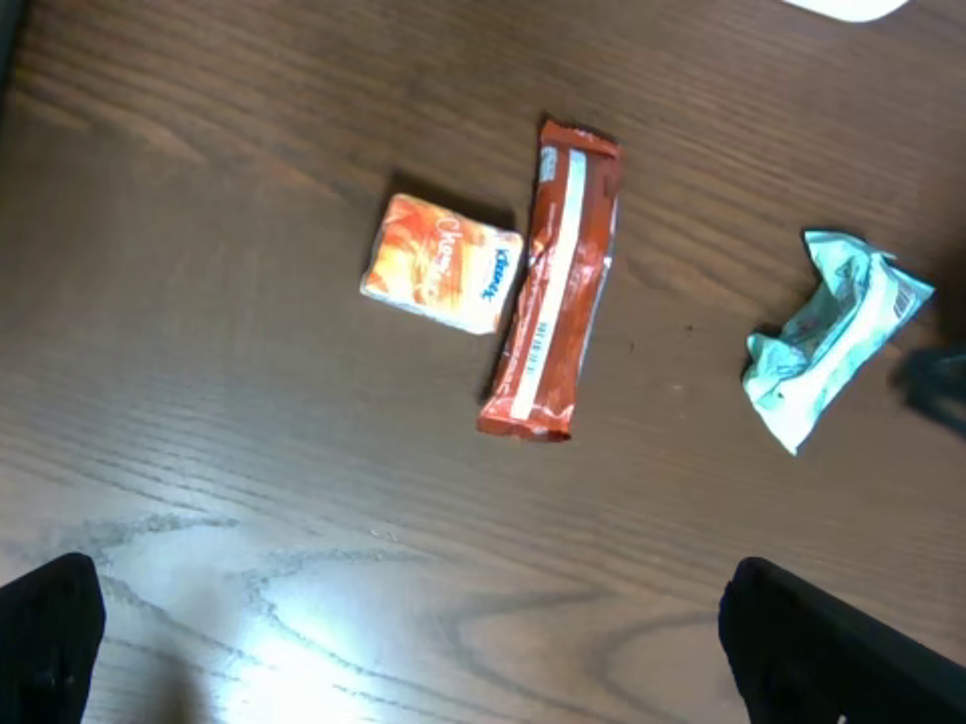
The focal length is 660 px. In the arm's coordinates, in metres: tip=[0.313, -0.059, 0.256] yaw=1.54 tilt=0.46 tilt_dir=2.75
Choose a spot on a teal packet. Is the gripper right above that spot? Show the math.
Teal packet: pixel (870, 298)
Spot straight below the gripper: (321, 410)
Offset right in the image ~ 0.314 m
Offset up in the image ~ 0.067 m
Image right, in the arm's axes = (cos(yaw), sin(yaw)) = (cos(1.54), sin(1.54)) = (0.031, 1.000)
Image up, in the arm's axes = (-sin(yaw), cos(yaw)) = (-1.000, 0.031)
Move = offset right * image right + offset up * image up = 0.314 * (0.031, 1.000) + 0.067 * (-1.000, 0.031) = (-0.057, 0.316) m
Target = tip + move = (0.313, -0.059) + (-0.057, 0.316) = (0.256, 0.257) m
Length of the move = sqrt((-0.057)**2 + 0.316**2) = 0.321 m
Lined up (within 0.02 m)? 0.321 >= 0.02, so no
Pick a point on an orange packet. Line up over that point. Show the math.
Orange packet: pixel (530, 405)
Spot straight below the gripper: (321, 410)
Offset right in the image ~ 0.109 m
Offset up in the image ~ 0.005 m
Image right, in the arm's axes = (cos(yaw), sin(yaw)) = (cos(1.54), sin(1.54)) = (0.031, 1.000)
Image up, in the arm's axes = (-sin(yaw), cos(yaw)) = (-1.000, 0.031)
Move = offset right * image right + offset up * image up = 0.109 * (0.031, 1.000) + 0.005 * (-1.000, 0.031) = (-0.002, 0.109) m
Target = tip + move = (0.313, -0.059) + (-0.002, 0.109) = (0.311, 0.050) m
Length of the move = sqrt((-0.002)**2 + 0.109**2) = 0.109 m
Already lined up (within 0.02 m)? 0.109 >= 0.02, so no
